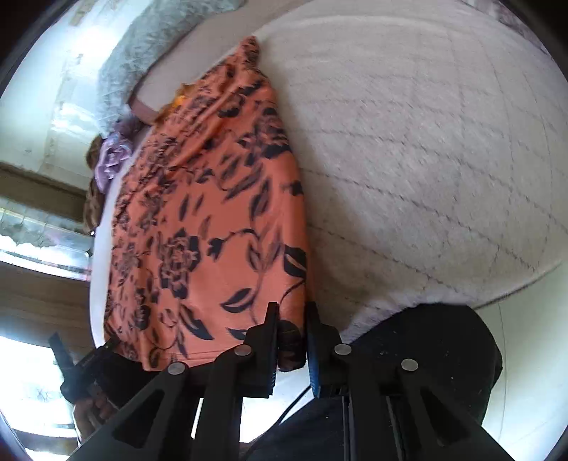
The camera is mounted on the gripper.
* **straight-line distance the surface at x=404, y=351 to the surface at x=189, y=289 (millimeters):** 152
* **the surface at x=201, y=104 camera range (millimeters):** 249
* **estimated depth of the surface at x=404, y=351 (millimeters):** 88
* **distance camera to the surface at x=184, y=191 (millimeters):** 203
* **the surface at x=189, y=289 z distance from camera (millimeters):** 156
